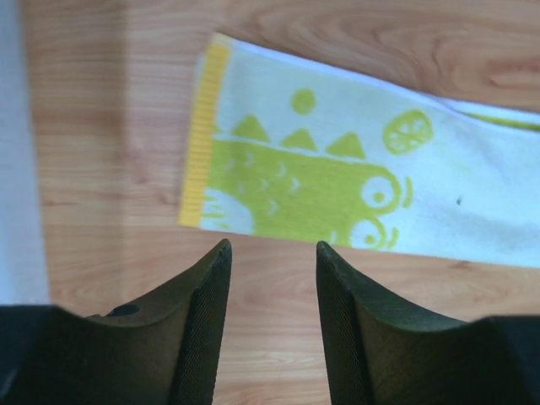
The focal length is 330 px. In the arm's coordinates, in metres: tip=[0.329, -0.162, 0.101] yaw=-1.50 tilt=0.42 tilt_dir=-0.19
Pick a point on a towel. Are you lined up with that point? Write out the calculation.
Towel: pixel (338, 177)
Spot straight below the gripper: (259, 177)
Error right in the picture ≈ 0.055 m
Error up in the picture ≈ -0.001 m
Picture right, in the arm's axes = (cos(yaw), sin(yaw)) = (cos(-1.50), sin(-1.50)) = (0.071, -0.997)
Picture up, in the arm's axes = (-sin(yaw), cos(yaw)) = (0.997, 0.071)
Move = error right × picture right + error up × picture up = 0.055 × (0.071, -0.997) + (-0.001) × (0.997, 0.071) = (0.003, -0.055) m
Target = tip + move = (0.329, -0.162) + (0.003, -0.055) = (0.332, -0.217) m
Length of the move = √(0.003² + (-0.055)²) = 0.055 m
Lined up (within 0.02 m)? 0.055 ≥ 0.02, so no
